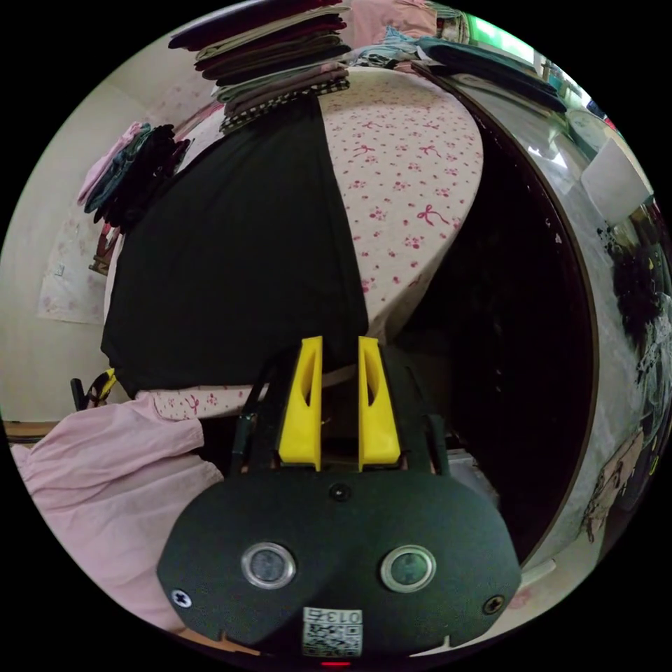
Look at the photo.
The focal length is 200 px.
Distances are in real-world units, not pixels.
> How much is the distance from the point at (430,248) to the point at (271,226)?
approx. 197 mm
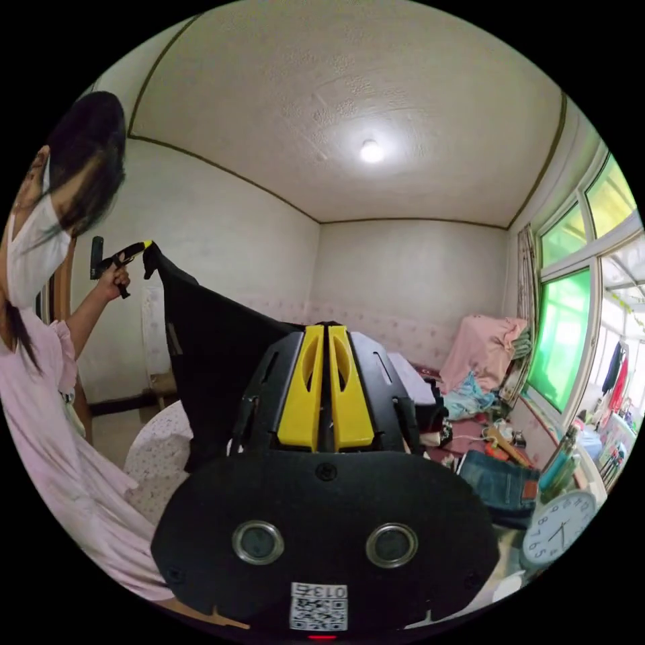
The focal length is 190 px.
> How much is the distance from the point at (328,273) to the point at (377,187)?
approx. 1870 mm
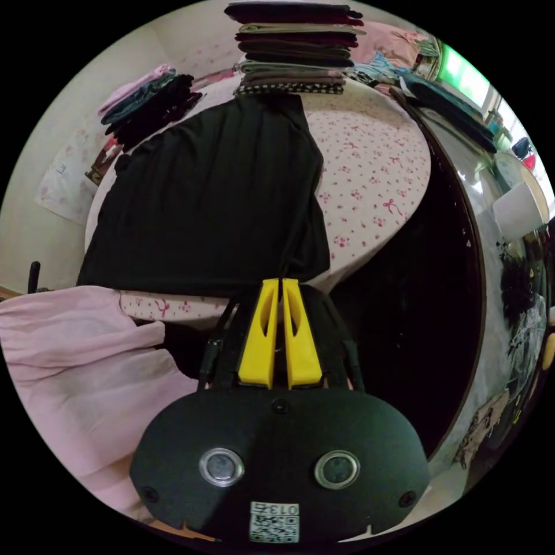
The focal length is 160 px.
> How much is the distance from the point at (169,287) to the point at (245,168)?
approx. 238 mm
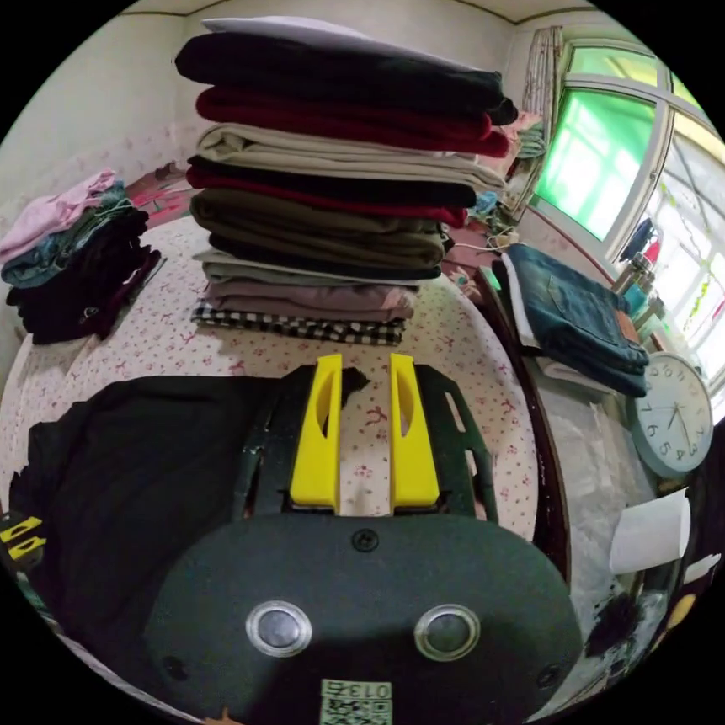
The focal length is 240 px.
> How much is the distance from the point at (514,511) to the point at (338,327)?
approx. 401 mm
